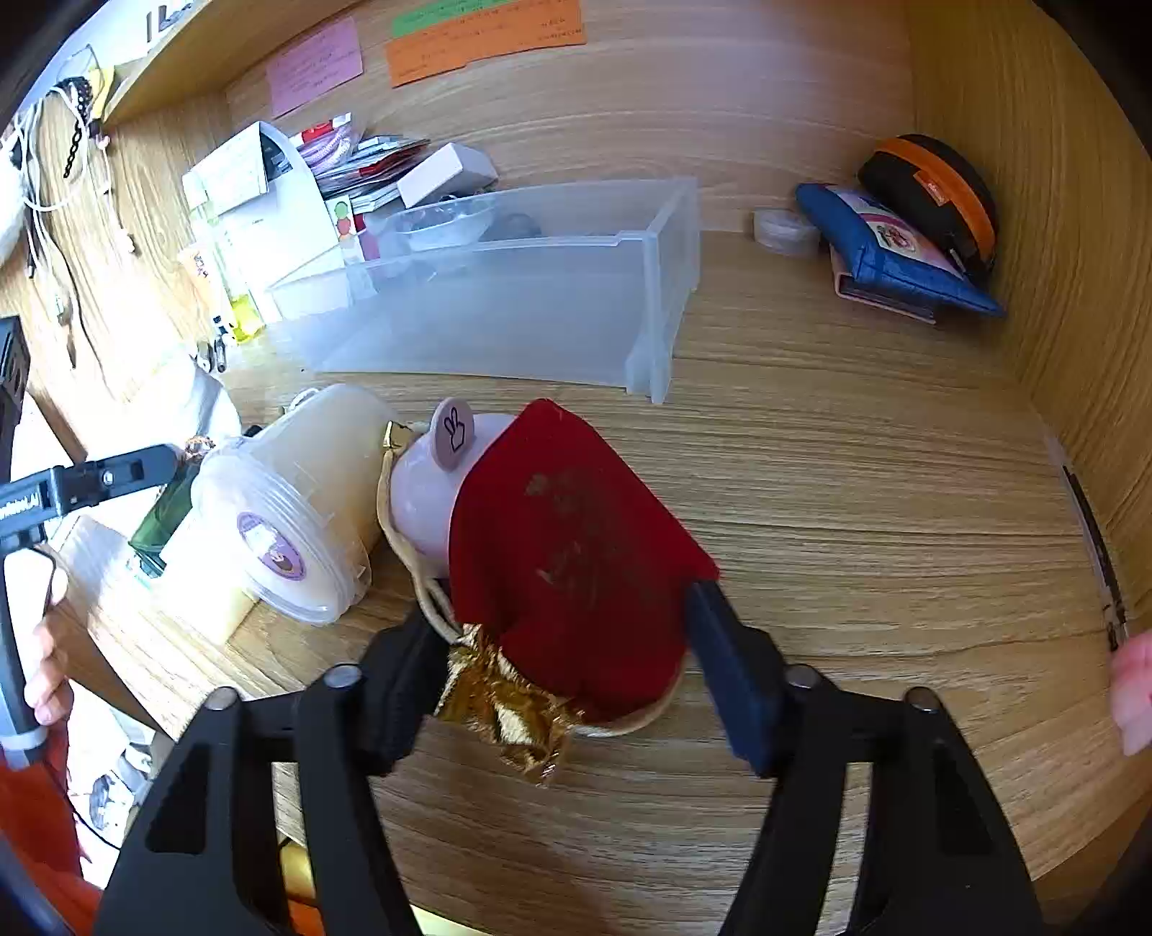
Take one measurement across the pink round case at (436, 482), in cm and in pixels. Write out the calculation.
True size ≈ 4.1 cm
Edges: (411, 542), (469, 407)
Apparent size = √((469 − 411)² + (542 − 407)²) = 147 px
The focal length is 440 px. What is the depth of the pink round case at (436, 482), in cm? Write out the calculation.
Distance = focal length × true size / apparent size = 440 × 4.1 / 147 = 12.3 cm
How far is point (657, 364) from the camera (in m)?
0.18
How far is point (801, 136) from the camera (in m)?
0.27
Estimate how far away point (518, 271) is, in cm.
17.0
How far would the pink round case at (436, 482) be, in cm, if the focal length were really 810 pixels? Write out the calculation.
Distance = focal length × true size / apparent size = 810 × 4.1 / 147 = 22.6 cm
